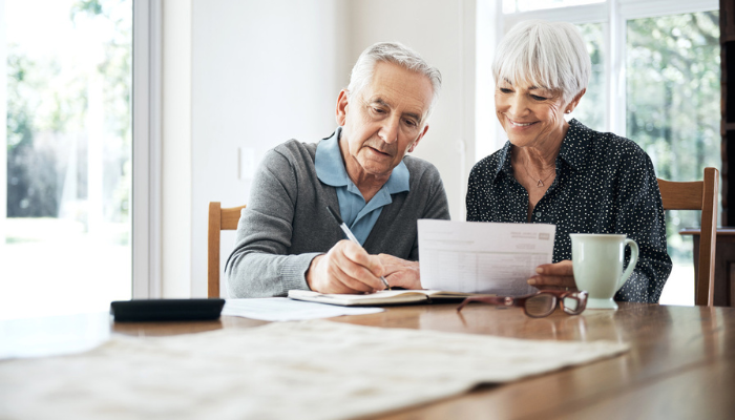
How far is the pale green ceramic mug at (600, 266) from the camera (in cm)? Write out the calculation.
Edges: (604, 233), (604, 308)
Physical size ≈ 11.0 cm
Apparent size = 308 − 233 = 75 px
Focal length ≈ 680 px
Depth = focal length × physical size / apparent size = 680 × 11.0 / 75 = 99.7 cm
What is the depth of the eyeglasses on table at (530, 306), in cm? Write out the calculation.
Edges: (459, 304), (586, 303)
Physical size ≈ 17.5 cm
Apparent size = √((586 − 459)² + (304 − 303)²) = 127 px
Depth = focal length × physical size / apparent size = 680 × 17.5 / 127 = 93.7 cm
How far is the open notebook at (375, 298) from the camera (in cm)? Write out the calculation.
Edges: (287, 295), (487, 295)
Physical size ≈ 31.1 cm
Apparent size = 487 − 287 = 200 px
Depth = focal length × physical size / apparent size = 680 × 31.1 / 200 = 105.7 cm
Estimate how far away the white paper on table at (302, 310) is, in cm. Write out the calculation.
Edges: (222, 309), (384, 309)
Physical size ≈ 22.4 cm
Apparent size = 384 − 222 = 162 px
Depth = focal length × physical size / apparent size = 680 × 22.4 / 162 = 94.0 cm
